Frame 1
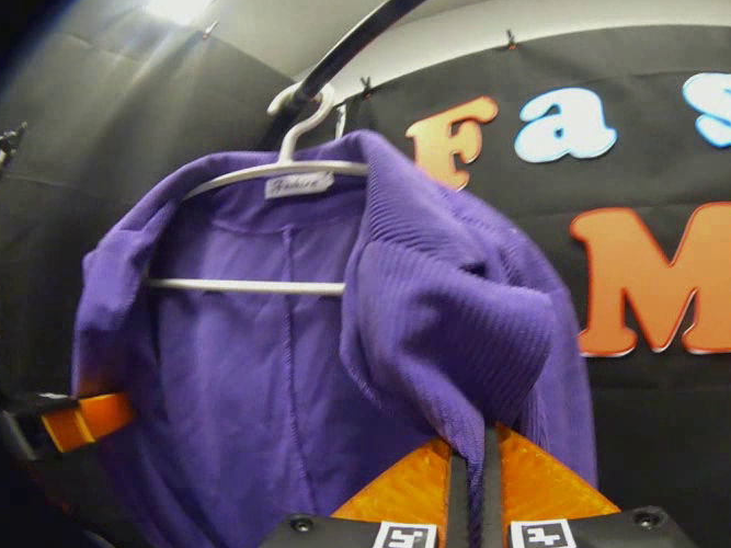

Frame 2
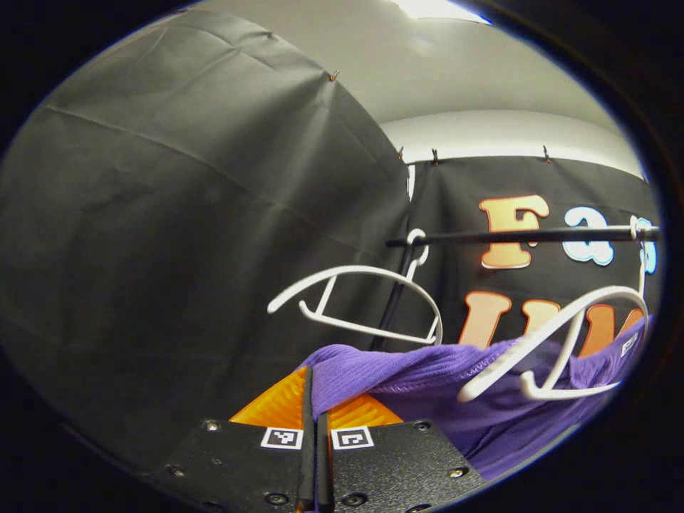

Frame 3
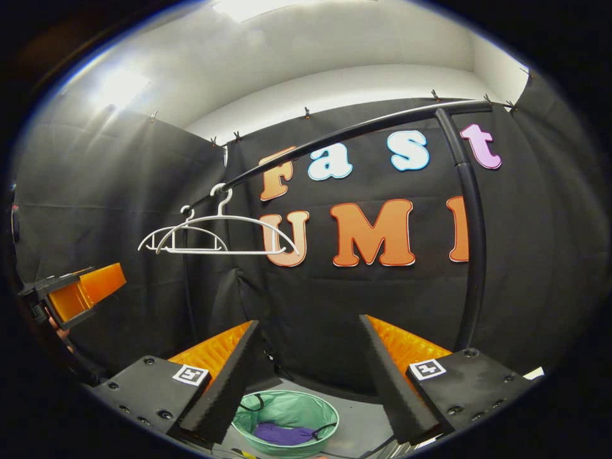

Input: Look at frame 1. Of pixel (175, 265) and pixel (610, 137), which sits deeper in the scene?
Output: pixel (610, 137)
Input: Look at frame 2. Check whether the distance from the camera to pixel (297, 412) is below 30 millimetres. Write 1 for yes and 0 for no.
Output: 0
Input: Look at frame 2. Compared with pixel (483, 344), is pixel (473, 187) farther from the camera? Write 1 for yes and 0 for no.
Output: 1
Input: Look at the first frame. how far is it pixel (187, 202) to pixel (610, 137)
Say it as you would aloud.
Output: eight hundred sixteen millimetres
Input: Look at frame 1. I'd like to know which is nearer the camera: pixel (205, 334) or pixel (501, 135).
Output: pixel (205, 334)
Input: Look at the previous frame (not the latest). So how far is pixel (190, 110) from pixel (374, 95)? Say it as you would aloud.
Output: two thousand two hundred twenty-six millimetres
